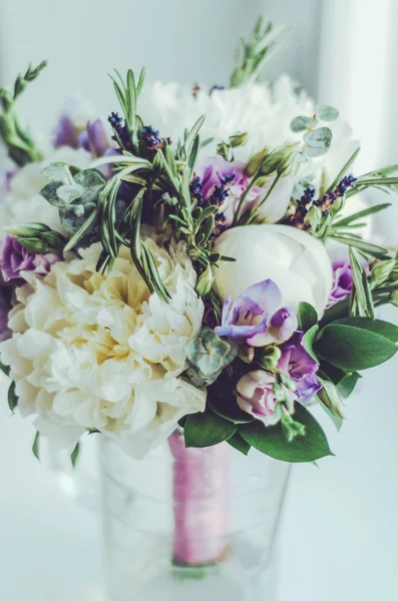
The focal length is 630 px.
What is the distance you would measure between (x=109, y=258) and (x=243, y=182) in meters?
0.10

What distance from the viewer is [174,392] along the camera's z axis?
382 mm

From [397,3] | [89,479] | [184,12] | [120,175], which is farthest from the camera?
[184,12]

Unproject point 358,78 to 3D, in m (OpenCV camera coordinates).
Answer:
(0.23, -0.32, 0.91)

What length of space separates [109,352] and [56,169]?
4.7 inches

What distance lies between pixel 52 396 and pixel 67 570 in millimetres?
318

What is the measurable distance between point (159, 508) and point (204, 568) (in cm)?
7

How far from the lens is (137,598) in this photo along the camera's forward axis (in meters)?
0.60

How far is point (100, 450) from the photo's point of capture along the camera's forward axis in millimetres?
560

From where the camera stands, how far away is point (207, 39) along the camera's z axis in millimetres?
1253

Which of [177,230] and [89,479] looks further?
[89,479]

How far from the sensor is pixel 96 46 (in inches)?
52.5

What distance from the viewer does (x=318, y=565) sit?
25.6 inches

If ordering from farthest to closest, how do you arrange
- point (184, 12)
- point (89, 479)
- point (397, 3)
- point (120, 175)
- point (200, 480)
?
point (184, 12), point (397, 3), point (89, 479), point (200, 480), point (120, 175)

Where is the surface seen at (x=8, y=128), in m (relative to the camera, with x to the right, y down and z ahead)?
(-0.17, -0.15, 0.55)

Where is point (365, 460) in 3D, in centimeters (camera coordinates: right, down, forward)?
(20, 20, 77)

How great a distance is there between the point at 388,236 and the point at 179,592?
0.55 metres

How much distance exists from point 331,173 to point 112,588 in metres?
0.44

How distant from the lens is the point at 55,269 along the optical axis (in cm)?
42

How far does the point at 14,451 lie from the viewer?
2.73ft

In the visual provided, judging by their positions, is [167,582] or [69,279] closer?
[69,279]

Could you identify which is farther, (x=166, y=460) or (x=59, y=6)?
(x=59, y=6)

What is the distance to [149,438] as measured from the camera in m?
0.40
